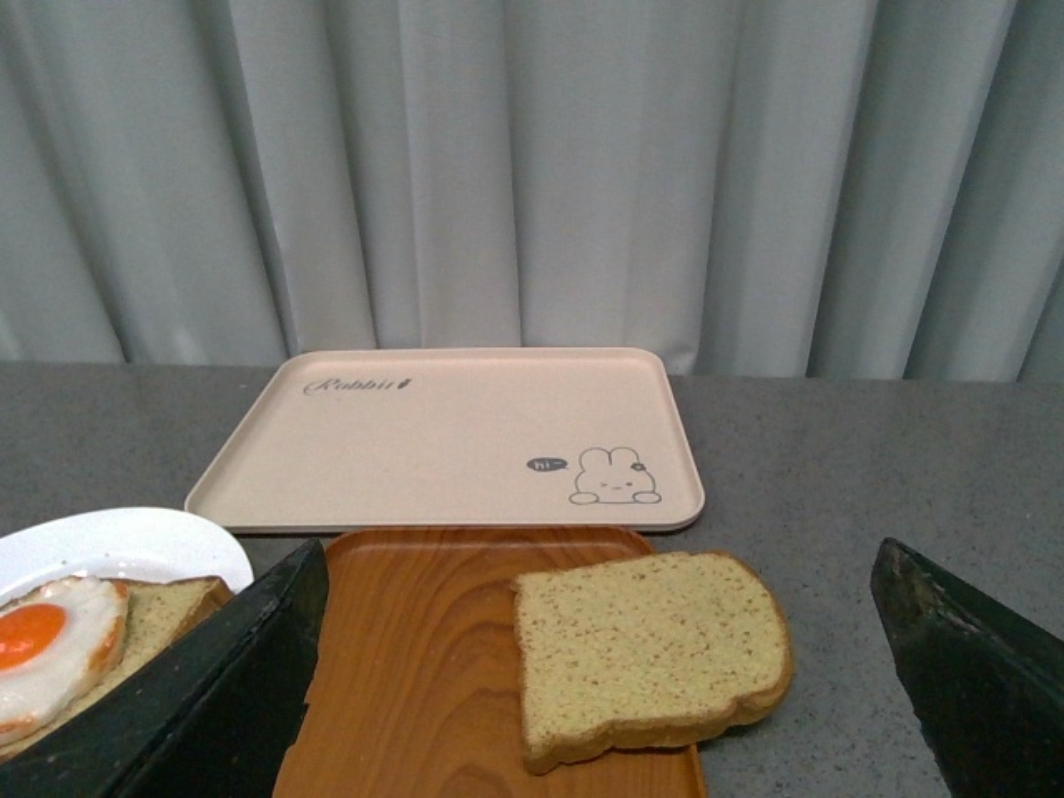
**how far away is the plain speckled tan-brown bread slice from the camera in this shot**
34.5 centimetres

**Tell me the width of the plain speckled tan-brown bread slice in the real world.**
14.0 centimetres

